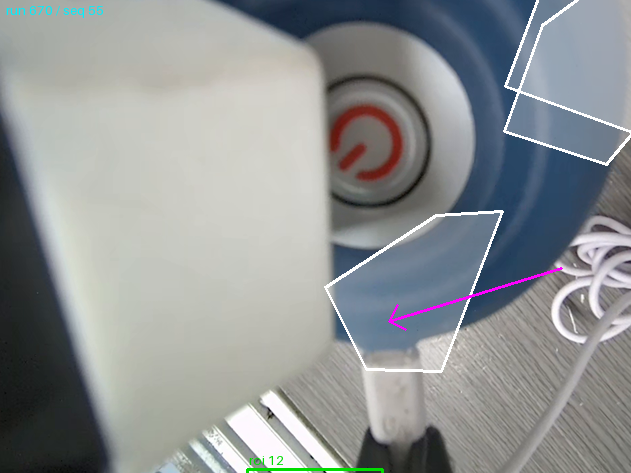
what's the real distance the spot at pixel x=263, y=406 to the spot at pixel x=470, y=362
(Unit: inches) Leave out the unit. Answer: 5.2
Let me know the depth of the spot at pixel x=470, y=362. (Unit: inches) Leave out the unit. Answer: 9.6
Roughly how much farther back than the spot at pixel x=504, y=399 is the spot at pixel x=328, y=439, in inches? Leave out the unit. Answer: 2.0
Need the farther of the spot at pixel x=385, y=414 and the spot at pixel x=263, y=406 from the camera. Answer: spot at pixel x=263, y=406
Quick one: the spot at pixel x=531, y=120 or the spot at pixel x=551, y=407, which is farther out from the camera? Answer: spot at pixel x=551, y=407
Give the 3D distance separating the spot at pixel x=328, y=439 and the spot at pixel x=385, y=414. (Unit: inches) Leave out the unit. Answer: 8.8
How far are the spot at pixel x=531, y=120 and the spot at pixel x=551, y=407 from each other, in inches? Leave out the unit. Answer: 8.7
